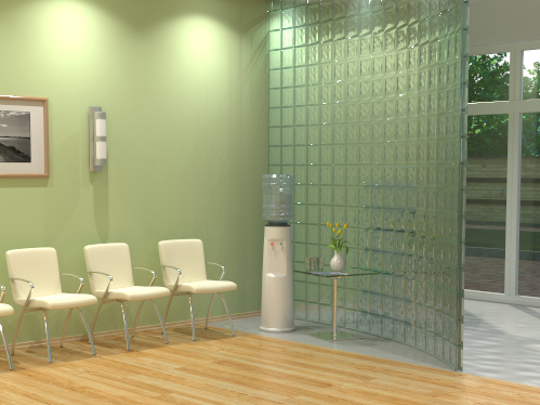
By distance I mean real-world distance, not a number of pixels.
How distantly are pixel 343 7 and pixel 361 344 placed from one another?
3244mm

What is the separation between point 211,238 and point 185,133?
3.62ft

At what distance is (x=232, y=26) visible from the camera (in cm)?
986

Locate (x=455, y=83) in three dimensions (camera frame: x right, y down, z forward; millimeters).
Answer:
(1423, -908, 7472)

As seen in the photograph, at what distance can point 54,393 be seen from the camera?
6590mm

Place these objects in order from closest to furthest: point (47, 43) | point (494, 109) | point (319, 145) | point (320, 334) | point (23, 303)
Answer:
point (23, 303) < point (47, 43) < point (320, 334) < point (319, 145) < point (494, 109)

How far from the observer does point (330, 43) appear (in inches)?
373

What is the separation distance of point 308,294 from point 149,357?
2415 mm

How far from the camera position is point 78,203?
28.4ft

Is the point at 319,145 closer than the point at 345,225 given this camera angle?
No

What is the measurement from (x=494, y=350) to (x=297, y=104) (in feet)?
10.7

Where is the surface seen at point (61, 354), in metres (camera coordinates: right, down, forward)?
(-1.76, 1.28, 8.00)

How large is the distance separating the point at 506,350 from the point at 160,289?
3059 mm

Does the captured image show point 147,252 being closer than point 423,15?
No

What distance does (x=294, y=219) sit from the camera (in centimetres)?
996

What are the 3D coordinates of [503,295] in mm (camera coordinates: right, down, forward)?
(2733, 1085, 11239)

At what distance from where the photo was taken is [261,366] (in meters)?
7.54

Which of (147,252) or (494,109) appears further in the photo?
(494,109)

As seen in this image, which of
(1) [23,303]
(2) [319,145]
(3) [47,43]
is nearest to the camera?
(1) [23,303]

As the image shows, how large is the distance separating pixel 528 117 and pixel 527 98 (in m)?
0.22

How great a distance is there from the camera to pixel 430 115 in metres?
8.05

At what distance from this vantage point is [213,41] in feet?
31.8

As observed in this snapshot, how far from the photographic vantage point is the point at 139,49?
9071 mm
